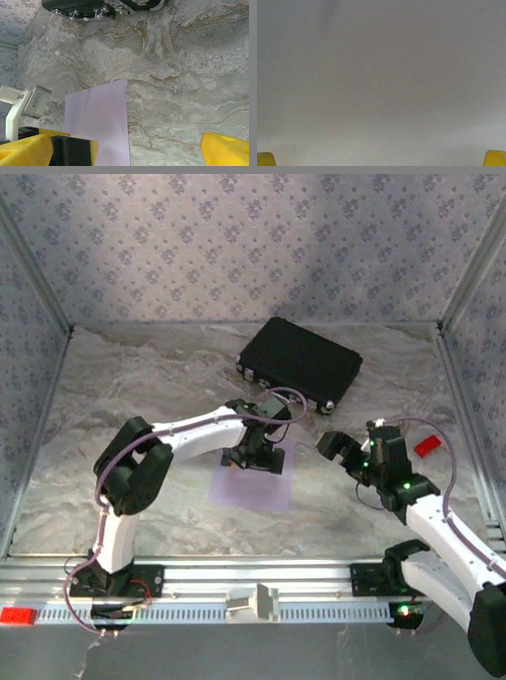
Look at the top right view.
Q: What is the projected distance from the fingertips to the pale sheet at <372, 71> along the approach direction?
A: 2.2cm
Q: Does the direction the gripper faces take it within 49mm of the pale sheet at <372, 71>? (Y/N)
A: Y
